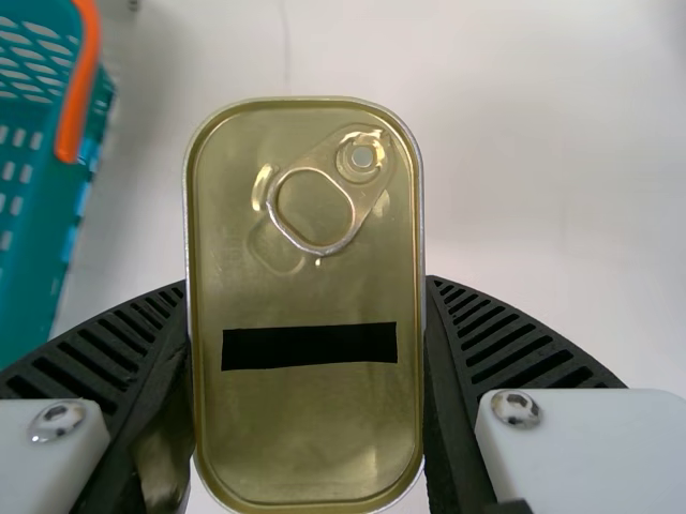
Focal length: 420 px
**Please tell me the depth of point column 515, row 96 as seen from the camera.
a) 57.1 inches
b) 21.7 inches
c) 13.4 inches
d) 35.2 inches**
c

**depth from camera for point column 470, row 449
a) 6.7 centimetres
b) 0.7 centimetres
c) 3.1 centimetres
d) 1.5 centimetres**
a

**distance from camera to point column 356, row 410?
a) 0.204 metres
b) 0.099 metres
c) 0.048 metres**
b

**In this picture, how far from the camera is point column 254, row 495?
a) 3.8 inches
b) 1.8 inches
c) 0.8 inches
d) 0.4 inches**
a

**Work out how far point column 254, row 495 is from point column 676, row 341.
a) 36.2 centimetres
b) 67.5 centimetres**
a

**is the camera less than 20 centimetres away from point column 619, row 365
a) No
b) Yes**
a

